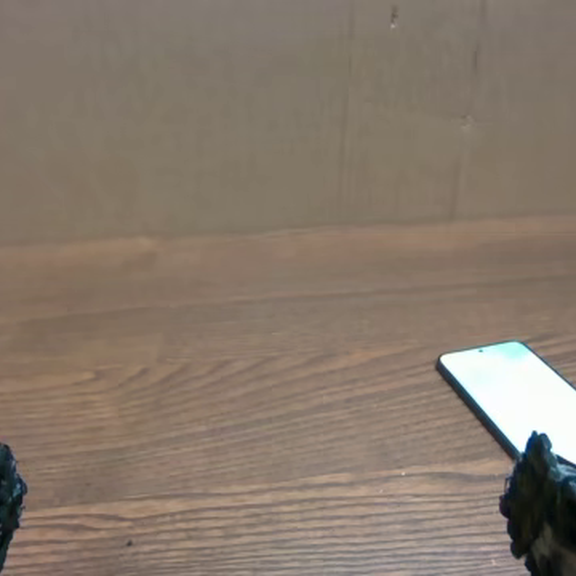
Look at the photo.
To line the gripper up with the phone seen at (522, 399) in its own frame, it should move 16.9 cm right and 14.9 cm down.
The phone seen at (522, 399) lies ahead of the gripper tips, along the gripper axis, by 21.1 cm.
